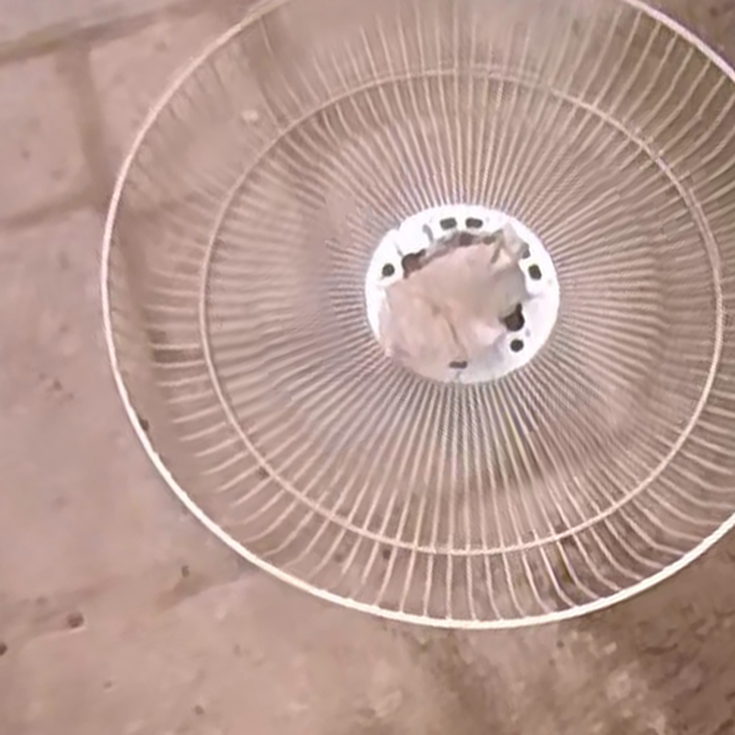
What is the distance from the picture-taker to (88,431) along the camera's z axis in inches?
23.19

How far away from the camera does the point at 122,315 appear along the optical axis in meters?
0.575

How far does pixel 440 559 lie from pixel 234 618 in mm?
106

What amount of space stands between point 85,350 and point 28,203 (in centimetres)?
9.4

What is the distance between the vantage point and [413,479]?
1.879ft

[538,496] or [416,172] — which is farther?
[416,172]

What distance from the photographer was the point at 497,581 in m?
0.557

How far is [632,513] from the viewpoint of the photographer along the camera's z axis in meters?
0.565

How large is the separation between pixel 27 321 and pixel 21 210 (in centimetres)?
6.6

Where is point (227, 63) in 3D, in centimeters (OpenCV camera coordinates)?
(-7.6, -16.5, 63.1)

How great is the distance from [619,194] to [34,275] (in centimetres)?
31.9

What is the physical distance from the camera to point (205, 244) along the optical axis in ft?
2.016

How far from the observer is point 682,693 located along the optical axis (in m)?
0.539

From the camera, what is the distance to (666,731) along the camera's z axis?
1.757 feet

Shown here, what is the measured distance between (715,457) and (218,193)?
11.64 inches

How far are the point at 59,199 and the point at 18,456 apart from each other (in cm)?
14.4

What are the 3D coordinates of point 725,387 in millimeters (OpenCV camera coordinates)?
(185, 10, 579)

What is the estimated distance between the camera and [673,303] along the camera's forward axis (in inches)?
23.52

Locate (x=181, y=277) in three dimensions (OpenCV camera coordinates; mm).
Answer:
(-98, -48, 611)

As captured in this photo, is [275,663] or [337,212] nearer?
[275,663]
